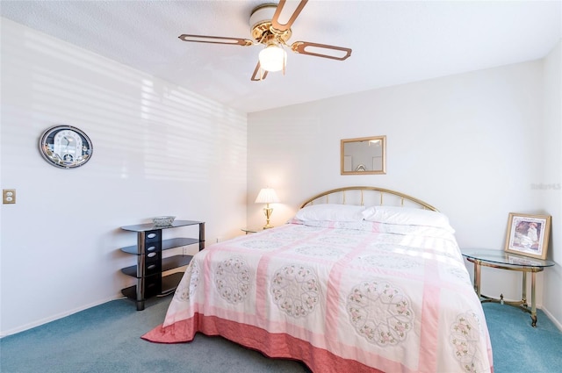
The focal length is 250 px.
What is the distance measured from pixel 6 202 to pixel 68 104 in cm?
96

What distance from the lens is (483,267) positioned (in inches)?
108

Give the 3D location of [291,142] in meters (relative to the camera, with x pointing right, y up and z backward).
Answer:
(0.16, 0.69, -3.92)

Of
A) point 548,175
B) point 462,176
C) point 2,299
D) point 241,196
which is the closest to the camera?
point 2,299

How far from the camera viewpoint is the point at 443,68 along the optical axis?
271 centimetres

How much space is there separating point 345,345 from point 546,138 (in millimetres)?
2765

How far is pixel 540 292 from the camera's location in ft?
8.11

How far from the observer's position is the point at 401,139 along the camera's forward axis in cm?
315

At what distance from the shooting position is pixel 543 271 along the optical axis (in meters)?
2.44

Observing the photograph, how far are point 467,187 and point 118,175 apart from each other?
3807 mm

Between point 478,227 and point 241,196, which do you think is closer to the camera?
point 478,227

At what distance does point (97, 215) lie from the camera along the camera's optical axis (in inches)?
97.9

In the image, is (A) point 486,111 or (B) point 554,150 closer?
(B) point 554,150

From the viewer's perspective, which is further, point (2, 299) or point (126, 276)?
point (126, 276)

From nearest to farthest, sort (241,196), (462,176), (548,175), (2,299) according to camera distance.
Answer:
(2,299)
(548,175)
(462,176)
(241,196)

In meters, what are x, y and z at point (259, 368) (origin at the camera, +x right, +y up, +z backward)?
(-0.14, -1.16, -1.60)

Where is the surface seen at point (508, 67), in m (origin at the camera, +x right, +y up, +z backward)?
(2.39, 1.25, -2.62)

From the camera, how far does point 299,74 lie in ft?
9.37

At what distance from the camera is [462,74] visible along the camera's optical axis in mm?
2826

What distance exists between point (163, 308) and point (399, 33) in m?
3.28

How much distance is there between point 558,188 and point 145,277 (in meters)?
3.87

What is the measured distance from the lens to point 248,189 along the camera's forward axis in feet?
14.3

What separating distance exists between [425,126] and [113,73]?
353cm
